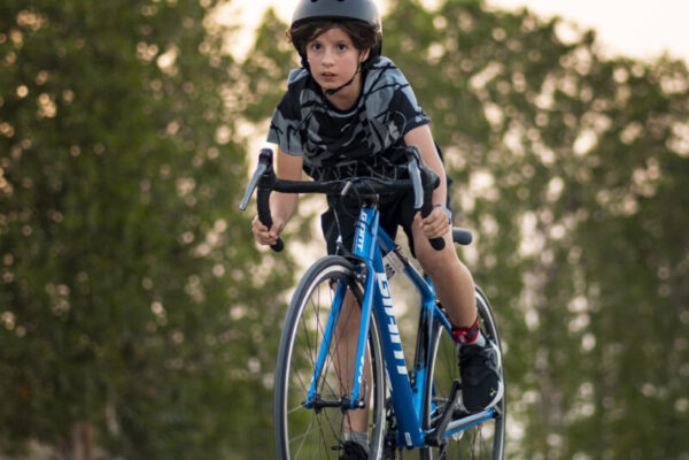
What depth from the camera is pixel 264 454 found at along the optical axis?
3978cm

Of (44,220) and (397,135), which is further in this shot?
(44,220)

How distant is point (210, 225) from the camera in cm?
3412

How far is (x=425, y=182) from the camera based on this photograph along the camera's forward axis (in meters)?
6.61

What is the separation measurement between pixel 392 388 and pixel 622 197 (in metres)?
45.5

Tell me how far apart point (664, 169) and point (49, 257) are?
89.2ft

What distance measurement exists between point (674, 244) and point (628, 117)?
4774 millimetres

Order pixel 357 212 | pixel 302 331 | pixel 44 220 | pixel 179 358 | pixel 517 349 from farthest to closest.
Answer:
pixel 517 349 > pixel 179 358 > pixel 44 220 > pixel 357 212 > pixel 302 331

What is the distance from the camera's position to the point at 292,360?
19.4 ft

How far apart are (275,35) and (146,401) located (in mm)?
16363

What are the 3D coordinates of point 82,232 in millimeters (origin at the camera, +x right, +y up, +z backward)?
(-3760, -41, -28391)

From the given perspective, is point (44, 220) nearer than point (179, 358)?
Yes

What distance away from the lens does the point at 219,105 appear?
122ft

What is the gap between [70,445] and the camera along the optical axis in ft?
95.0

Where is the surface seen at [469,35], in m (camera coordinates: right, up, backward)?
(3.02, 4.72, -48.00)

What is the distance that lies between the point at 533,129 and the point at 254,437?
45.1 ft

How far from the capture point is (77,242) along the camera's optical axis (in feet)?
92.6

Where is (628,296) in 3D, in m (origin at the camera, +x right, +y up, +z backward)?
(7.48, -1.74, -52.12)

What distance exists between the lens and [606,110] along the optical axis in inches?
1996

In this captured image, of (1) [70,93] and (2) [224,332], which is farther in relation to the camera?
(2) [224,332]

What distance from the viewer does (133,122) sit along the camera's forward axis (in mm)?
30297

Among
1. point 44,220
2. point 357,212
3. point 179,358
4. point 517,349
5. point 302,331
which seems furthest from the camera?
point 517,349

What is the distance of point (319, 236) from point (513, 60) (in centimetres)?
653
